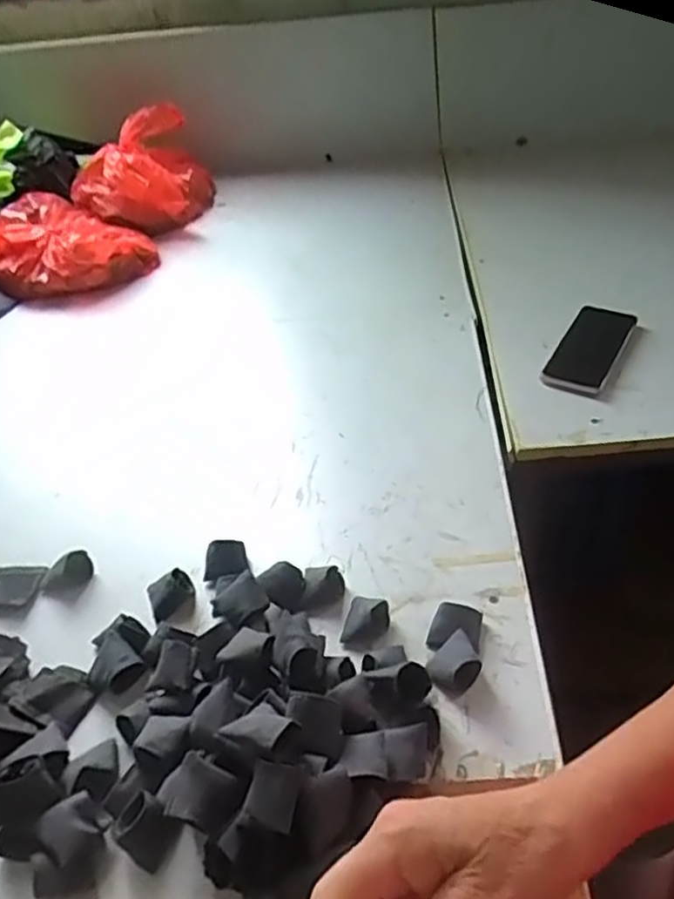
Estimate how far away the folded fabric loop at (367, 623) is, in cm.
55.7
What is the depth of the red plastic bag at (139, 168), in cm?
109.5
